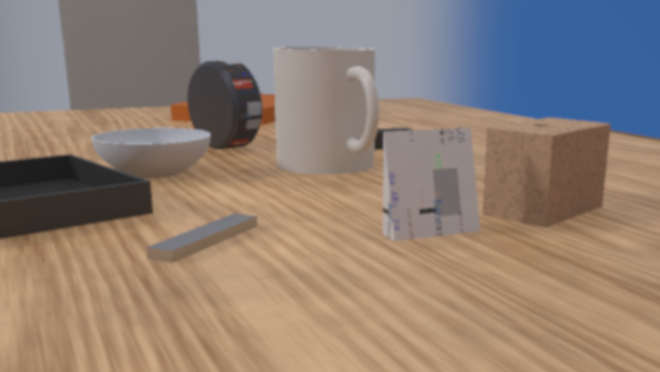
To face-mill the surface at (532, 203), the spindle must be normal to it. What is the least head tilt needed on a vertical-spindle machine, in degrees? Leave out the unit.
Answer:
90
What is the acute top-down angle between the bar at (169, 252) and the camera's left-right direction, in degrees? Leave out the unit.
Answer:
63
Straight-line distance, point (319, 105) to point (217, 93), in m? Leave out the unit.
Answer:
0.150
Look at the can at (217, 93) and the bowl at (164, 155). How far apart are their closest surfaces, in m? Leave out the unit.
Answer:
0.060
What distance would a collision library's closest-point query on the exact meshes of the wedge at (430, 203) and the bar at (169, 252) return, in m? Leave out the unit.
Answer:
0.079
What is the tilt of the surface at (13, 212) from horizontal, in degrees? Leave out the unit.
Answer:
90
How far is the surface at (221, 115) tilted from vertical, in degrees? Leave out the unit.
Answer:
0
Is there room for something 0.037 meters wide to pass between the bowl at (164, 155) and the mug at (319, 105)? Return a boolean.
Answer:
true
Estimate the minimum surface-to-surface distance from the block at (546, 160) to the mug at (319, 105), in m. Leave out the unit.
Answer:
0.127
